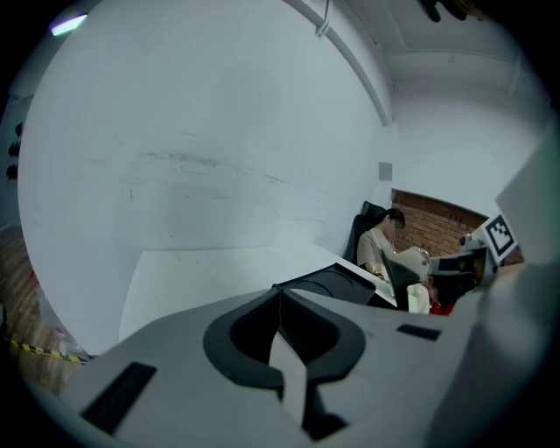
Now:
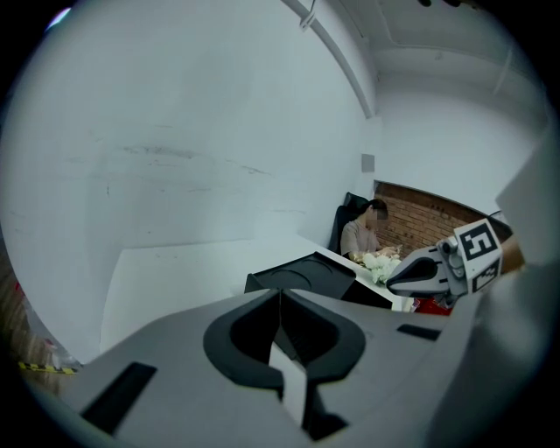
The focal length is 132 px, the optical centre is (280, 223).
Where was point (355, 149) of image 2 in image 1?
[372, 157]
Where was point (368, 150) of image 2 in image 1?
[386, 158]
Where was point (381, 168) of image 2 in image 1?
[398, 176]
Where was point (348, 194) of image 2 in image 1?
[366, 203]
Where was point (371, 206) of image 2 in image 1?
[388, 216]
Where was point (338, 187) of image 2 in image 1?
[355, 197]
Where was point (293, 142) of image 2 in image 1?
[313, 151]
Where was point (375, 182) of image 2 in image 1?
[393, 191]
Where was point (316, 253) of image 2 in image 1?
[336, 264]
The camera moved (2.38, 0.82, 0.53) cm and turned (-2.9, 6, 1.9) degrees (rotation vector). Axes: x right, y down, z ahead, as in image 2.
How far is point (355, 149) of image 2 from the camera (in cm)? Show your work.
Match in image 1: (372, 157)
Lens distortion: too large to triangulate
Depth ≈ 111.7 cm
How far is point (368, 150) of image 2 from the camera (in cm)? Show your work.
Match in image 1: (386, 158)
Lens distortion: too large to triangulate
Depth ≈ 124.3 cm
